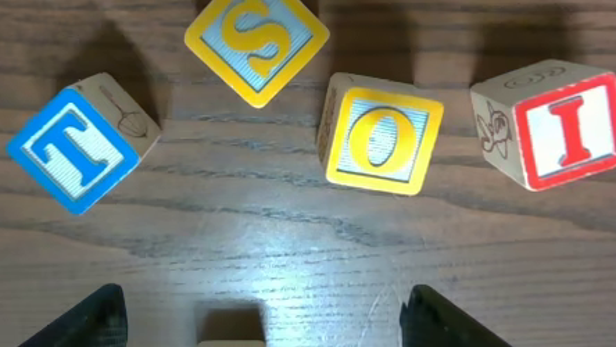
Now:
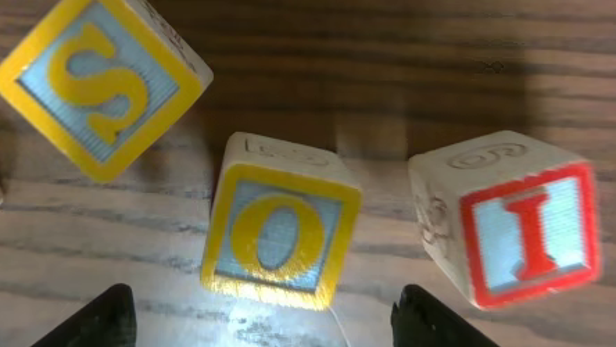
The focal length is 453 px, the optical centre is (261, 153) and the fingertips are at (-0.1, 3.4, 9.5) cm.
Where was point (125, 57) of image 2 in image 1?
[274, 15]
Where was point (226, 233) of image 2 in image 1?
[345, 140]
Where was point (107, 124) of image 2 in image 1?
[262, 64]
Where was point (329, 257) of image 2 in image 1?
[419, 155]
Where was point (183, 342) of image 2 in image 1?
[295, 242]
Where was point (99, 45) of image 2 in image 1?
[256, 8]
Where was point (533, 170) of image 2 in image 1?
[571, 82]
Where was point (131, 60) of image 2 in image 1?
[278, 17]
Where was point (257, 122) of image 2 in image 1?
[351, 64]
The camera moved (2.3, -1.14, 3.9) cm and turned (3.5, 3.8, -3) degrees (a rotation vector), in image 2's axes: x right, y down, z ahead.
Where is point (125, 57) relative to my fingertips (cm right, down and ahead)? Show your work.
Same point in image 1: (274, 15)
Lens distortion: small
With the camera's turn undone = (274, 15) rotated by (-3.5, -3.8, 3) degrees = (250, 45)
Shift in x = 250 - 125 = 125 px
Pixels from centre = 250 - 261 = -11 px
Depth = (focal length * move right - pixels from centre * move ahead) / shift = (453 * 2.3 - (-11) * 3.9) / 125 = (1041.9 - (-42.9)) / 125 = 1084.8 / 125 = 8.7 cm
Right of the camera = (x - centre x) * depth / focal length = (125 - 261) * 8.7 / 453 = -2.6 cm
Down from the camera = (y - centre y) * depth / focal length = (57 - 153) * 8.7 / 453 = -1.8 cm
Offset = (right, down, depth) - fingertips = (-2.6, -1.8, 8.7) - (-0.1, 3.4, 9.5) = (-2.5, -5.2, -0.8) cm
Would closing now pinch that exact spot? no
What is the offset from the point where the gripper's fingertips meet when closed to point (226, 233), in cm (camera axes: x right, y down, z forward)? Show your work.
Same point in image 1: (345, 140)
Lens distortion: small
With the camera's turn undone = (345, 140) rotated by (-3.5, -3.8, 3) degrees = (314, 171)
Shift in x = 314 - 226 = 88 px
Pixels from centre = 314 - 261 = 53 px
Depth = (focal length * move right - pixels from centre * move ahead) / shift = (453 * 2.3 - 53 * 3.9) / 88 = (1041.9 - 206.7) / 88 = 835.2 / 88 = 9.5 cm
Right of the camera = (x - centre x) * depth / focal length = (226 - 261) * 9.5 / 453 = -0.7 cm
Down from the camera = (y - centre y) * depth / focal length = (233 - 153) * 9.5 / 453 = 1.7 cm
Offset = (right, down, depth) - fingertips = (-0.7, 1.7, 9.5) - (-0.1, 3.4, 9.5) = (-0.6, -1.7, 0.0) cm
Would closing now pinch that exact spot? maybe
